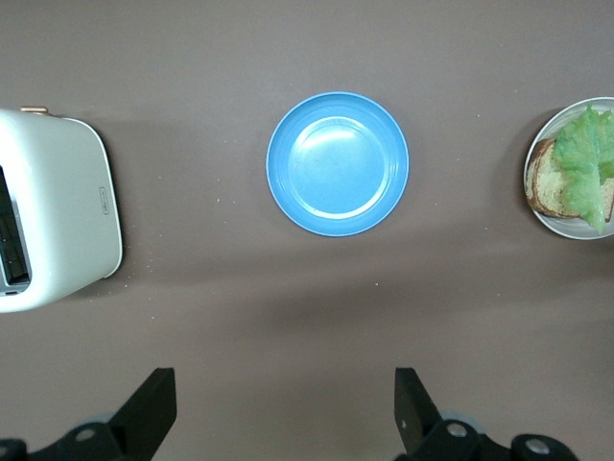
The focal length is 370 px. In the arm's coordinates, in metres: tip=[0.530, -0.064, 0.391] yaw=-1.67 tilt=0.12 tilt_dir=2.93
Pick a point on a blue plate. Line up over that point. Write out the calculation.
Blue plate: at (338, 157)
Going straight down, the gripper lands at: (306, 223)
Error right in the picture ≈ 0.047 m
Error up in the picture ≈ 0.091 m
Picture right, in the arm's axes = (cos(yaw), sin(yaw)) = (cos(-1.67), sin(-1.67)) = (-0.099, -0.995)
Picture up, in the arm's axes = (-sin(yaw), cos(yaw)) = (0.995, -0.099)
Move = error right × picture right + error up × picture up = 0.047 × (-0.099, -0.995) + 0.091 × (0.995, -0.099) = (0.086, -0.056) m
Goal = tip + move = (0.530, -0.064) + (0.086, -0.056) = (0.616, -0.120) m
Length of the move = √(0.086² + (-0.056)²) = 0.103 m
Lined up already (within 0.02 m)? 0.103 ≥ 0.02, so no
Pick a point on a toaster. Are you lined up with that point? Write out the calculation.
Toaster: at (60, 234)
Going straight down, the gripper lands at: (306, 223)
Error right in the picture ≈ -0.273 m
Error up in the picture ≈ 0.015 m, after correcting for the viewing angle (in raw pixels, the point is below the landing spot)
Picture right, in the arm's axes = (cos(yaw), sin(yaw)) = (cos(-1.67), sin(-1.67)) = (-0.099, -0.995)
Picture up, in the arm's axes = (-sin(yaw), cos(yaw)) = (0.995, -0.099)
Move = error right × picture right + error up × picture up = -0.273 × (-0.099, -0.995) + 0.015 × (0.995, -0.099) = (0.042, 0.270) m
Goal = tip + move = (0.530, -0.064) + (0.042, 0.270) = (0.572, 0.206) m
Length of the move = √(0.042² + 0.270²) = 0.273 m
Lined up (within 0.02 m)? 0.273 ≥ 0.02, so no
